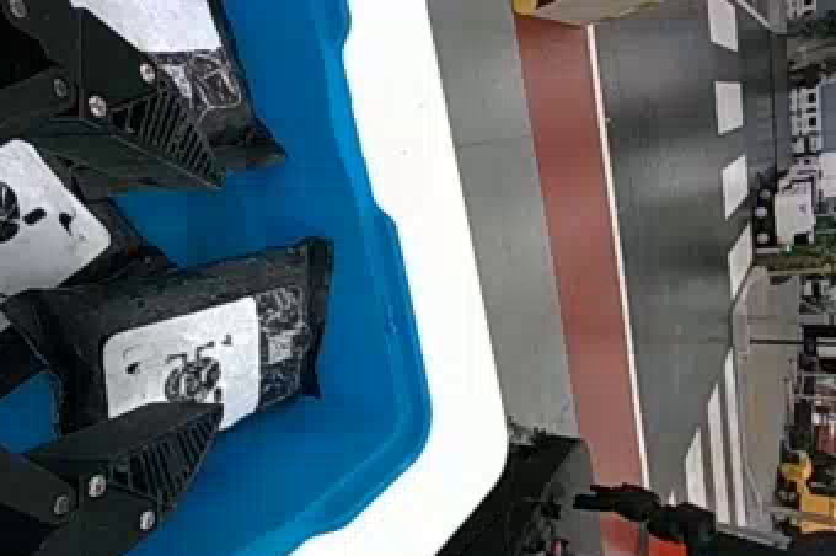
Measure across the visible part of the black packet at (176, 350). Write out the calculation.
Physical size: about 11.9 cm
Edges: (52, 373), (323, 323)
Size in pixels = sqrt((323 - 52)^2 + (373 - 323)^2) = 276 px
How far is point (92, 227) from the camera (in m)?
0.191
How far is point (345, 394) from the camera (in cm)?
27.6
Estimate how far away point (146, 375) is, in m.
0.192
